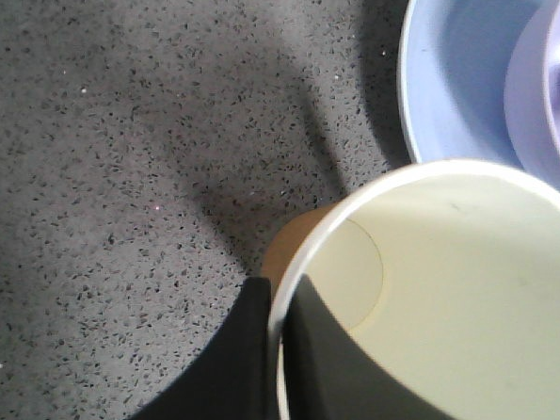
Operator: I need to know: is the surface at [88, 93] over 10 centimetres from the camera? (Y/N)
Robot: Y.
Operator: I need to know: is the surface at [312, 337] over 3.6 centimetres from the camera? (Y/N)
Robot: Y.
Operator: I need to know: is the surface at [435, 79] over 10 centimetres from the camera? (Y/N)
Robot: Y.
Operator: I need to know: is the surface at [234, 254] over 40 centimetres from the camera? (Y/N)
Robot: N.
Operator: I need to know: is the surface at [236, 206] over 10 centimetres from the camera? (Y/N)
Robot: Y.
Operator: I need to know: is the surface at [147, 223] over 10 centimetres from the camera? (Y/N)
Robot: Y.
